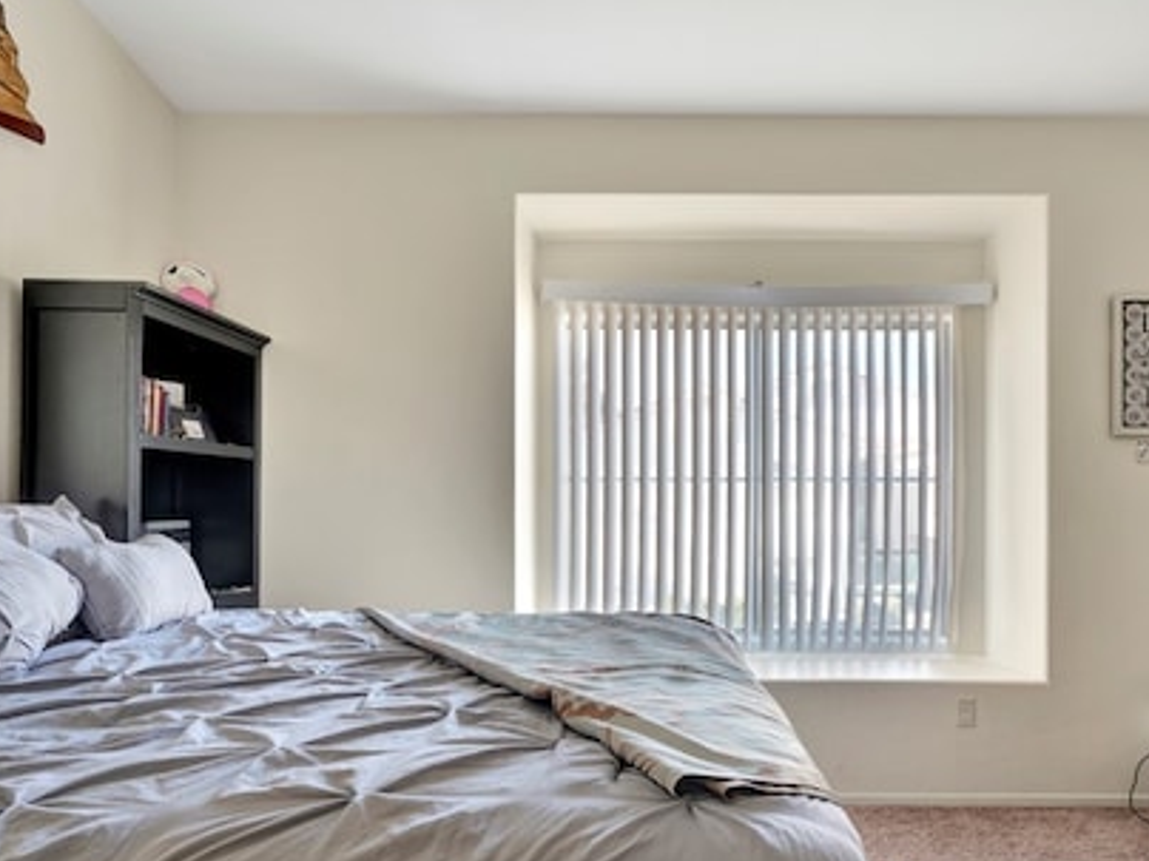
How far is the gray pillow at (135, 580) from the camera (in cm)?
179.1
